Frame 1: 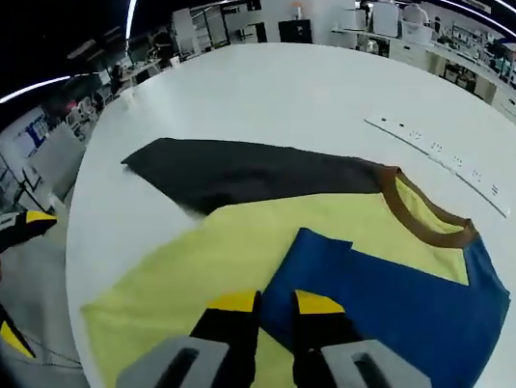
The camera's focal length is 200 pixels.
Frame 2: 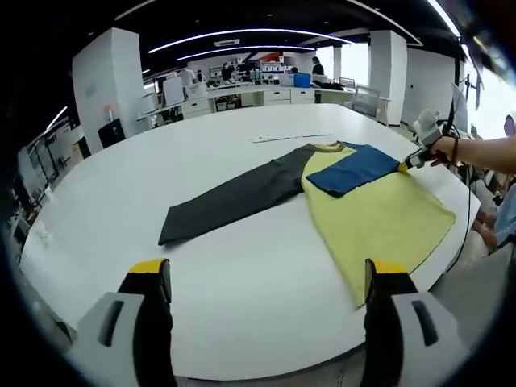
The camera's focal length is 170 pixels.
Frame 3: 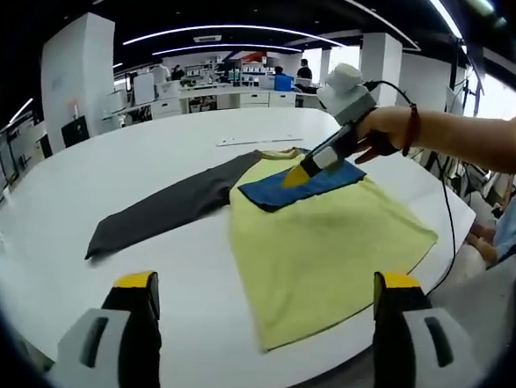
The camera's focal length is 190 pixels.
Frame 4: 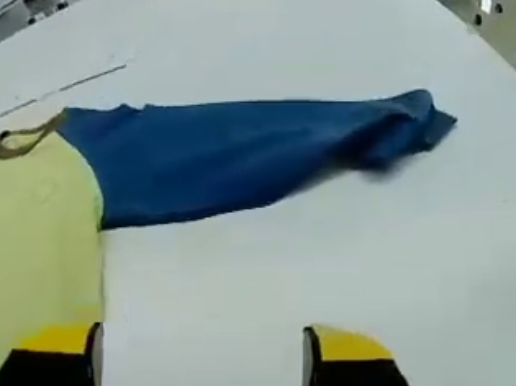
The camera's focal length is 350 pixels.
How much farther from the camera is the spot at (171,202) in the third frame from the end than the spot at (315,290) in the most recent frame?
0.136 m.

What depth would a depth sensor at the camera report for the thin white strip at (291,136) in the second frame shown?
0.574 m.

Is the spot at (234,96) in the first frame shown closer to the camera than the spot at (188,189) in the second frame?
No.

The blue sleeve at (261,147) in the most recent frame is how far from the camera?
0.272 m.

